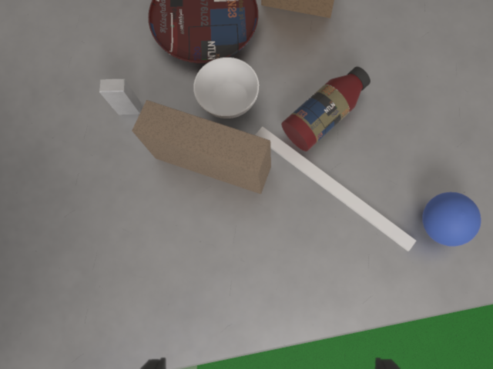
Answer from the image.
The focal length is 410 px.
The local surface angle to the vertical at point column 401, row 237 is 89°.
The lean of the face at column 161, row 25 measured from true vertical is 69°.
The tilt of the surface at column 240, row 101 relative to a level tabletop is 0°.
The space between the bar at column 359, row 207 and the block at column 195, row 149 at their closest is 2.0cm.
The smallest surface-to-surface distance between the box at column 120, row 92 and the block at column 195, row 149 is 4.6cm.
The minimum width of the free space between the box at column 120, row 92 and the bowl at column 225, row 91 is 7.8cm.
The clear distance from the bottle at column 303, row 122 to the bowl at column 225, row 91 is 4.4cm.
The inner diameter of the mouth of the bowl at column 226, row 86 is 8.1cm.
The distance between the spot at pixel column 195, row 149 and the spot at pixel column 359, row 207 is 21.6cm.
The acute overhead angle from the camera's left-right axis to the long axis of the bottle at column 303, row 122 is 43°.
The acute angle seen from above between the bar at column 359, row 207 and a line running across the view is 40°.
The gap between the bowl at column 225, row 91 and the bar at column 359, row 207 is 2.8cm.
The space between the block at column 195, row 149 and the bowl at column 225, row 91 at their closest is 3.0cm.
